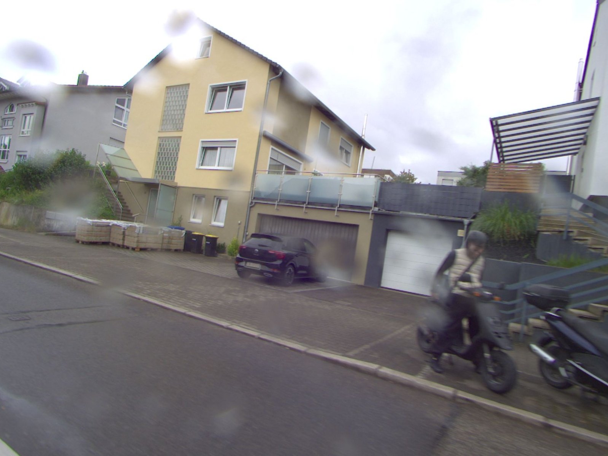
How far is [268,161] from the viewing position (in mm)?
18057

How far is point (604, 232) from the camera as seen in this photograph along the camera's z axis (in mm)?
8830

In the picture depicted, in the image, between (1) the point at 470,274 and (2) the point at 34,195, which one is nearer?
(1) the point at 470,274

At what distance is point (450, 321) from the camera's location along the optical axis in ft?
15.7

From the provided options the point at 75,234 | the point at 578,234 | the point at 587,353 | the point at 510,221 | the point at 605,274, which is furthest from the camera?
the point at 75,234

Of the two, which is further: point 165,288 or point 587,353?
point 165,288

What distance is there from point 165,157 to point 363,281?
42.6 feet

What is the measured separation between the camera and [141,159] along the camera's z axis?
21.5m

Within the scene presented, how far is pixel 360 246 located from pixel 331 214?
70.7 inches

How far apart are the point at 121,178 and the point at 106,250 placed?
7114mm

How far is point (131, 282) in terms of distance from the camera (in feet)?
27.7

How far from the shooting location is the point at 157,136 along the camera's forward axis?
68.8 ft

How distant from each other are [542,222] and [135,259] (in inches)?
503

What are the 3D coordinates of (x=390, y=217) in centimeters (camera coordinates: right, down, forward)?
(317, -37, 1377)

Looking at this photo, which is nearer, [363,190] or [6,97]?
[363,190]

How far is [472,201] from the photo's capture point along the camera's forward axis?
1257 cm

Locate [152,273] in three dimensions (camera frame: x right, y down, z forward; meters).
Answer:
(-4.17, 1.20, 10.22)

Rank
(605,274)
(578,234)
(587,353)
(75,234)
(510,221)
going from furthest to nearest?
(75,234)
(510,221)
(578,234)
(605,274)
(587,353)

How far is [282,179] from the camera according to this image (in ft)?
53.8

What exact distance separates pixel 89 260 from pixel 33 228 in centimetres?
875

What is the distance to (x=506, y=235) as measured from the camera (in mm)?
10637

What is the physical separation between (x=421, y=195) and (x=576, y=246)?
541 cm

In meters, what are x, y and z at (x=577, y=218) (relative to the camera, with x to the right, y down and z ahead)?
(7.64, -0.24, 10.58)
